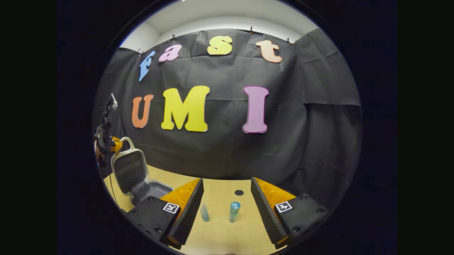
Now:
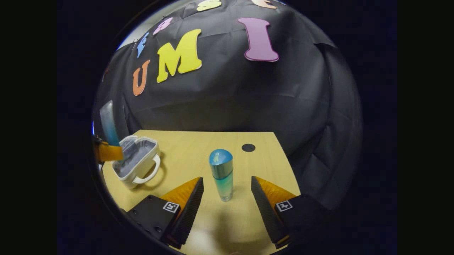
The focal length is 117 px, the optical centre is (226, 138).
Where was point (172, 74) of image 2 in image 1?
[178, 127]
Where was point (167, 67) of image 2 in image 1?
[173, 117]
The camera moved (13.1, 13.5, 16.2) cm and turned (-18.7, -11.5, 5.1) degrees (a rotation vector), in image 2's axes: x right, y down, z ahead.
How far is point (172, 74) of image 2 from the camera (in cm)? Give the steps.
In image 1: (178, 127)
Lens distortion: too large to triangulate
Estimated depth ≈ 53.0 cm
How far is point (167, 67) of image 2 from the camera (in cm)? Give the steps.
In image 1: (173, 117)
Lens distortion: too large to triangulate
Estimated depth ≈ 51.0 cm
